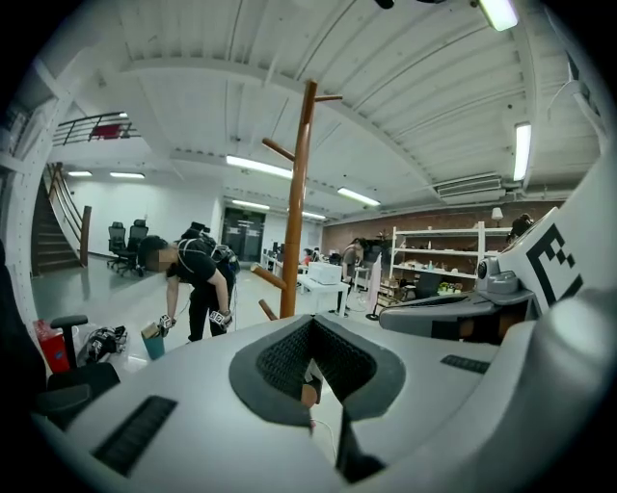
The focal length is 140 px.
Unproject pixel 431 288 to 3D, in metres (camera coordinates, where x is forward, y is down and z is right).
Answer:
(2.269, 0.840, 2.325)

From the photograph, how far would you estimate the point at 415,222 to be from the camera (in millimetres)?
3387

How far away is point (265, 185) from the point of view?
3.764 meters

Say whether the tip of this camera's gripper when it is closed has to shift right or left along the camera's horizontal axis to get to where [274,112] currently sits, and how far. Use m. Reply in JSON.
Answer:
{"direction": "left", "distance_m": 0.462}

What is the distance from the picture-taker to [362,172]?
2.687m

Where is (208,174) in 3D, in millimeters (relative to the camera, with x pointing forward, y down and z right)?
(3073, -1812, -2623)

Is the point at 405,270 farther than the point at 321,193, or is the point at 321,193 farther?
the point at 321,193

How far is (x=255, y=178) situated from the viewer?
11.036ft

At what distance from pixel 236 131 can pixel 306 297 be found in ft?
11.728

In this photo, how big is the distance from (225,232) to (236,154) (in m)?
3.190

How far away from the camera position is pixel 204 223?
3.284m

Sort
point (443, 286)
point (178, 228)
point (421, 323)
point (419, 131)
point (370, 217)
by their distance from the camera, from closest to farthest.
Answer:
1. point (421, 323)
2. point (419, 131)
3. point (443, 286)
4. point (178, 228)
5. point (370, 217)

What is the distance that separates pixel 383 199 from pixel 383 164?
5.859ft

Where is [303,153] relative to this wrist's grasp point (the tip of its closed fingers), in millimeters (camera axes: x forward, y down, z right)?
(172, -251, -24)

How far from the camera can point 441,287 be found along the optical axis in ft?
7.509

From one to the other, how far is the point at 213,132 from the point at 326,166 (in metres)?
2.067

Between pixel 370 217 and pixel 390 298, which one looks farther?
pixel 370 217

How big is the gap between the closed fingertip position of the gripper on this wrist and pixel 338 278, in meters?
1.947

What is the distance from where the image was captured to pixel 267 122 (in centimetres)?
159.0

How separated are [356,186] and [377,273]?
216.1 cm

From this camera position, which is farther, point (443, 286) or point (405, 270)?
point (405, 270)

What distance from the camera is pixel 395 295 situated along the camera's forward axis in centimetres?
316.6

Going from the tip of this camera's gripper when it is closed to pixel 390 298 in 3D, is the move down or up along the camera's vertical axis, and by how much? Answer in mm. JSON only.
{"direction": "down", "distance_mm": 1255}

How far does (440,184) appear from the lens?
2150 mm

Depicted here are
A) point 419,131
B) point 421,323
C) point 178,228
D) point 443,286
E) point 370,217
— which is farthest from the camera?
point 370,217

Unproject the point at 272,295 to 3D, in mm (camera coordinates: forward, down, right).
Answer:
(3274, 1191, -909)

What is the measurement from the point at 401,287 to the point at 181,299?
184.14 inches
